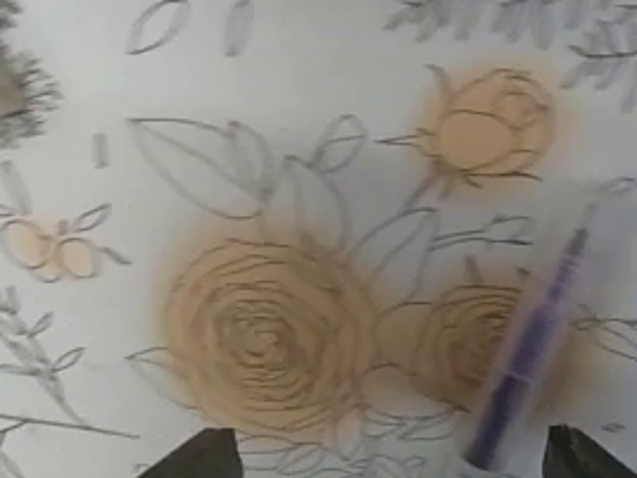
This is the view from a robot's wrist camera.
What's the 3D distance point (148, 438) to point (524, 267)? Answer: 8.3 cm
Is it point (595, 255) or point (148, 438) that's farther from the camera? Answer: Point (148, 438)
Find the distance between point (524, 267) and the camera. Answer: 15.5 cm
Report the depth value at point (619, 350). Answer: 15.5 cm
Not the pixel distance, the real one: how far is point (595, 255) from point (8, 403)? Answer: 11.9 cm
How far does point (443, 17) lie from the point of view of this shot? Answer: 14.4 cm
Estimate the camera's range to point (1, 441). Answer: 19.6 cm
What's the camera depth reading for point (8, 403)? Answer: 19.2 cm
